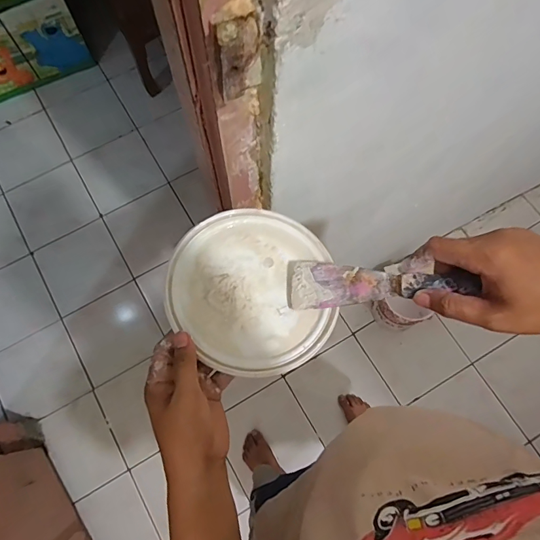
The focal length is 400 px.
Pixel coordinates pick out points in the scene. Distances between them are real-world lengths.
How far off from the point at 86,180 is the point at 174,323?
5.036 ft

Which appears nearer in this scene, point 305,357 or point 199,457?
point 199,457

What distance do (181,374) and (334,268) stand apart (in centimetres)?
18.1

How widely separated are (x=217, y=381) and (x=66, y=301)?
1339mm

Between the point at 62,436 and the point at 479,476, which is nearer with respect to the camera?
the point at 479,476

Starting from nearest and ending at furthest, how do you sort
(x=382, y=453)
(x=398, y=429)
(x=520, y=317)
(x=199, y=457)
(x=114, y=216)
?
(x=520, y=317)
(x=199, y=457)
(x=382, y=453)
(x=398, y=429)
(x=114, y=216)

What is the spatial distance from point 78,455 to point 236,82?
1512 mm

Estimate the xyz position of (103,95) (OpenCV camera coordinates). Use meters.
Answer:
(-0.772, -0.799, 1.855)

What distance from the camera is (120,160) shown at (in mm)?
1735

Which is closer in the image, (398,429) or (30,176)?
(398,429)

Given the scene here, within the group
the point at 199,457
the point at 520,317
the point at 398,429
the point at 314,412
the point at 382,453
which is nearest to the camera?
the point at 520,317

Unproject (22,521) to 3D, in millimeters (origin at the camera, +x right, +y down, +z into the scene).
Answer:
(-647, 657, 981)

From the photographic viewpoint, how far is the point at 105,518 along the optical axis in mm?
1342

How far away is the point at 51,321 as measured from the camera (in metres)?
1.485

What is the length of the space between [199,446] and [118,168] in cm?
161.6

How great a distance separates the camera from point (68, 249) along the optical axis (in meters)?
1.567

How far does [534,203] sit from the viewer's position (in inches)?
65.22

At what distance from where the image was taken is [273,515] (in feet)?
1.657

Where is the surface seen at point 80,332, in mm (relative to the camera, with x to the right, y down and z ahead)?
(-729, 240, 1489)

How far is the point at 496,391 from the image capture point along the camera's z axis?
1.397m

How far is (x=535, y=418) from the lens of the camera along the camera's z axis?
1317 millimetres

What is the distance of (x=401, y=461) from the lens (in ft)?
1.179

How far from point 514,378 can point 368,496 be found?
1.275 metres
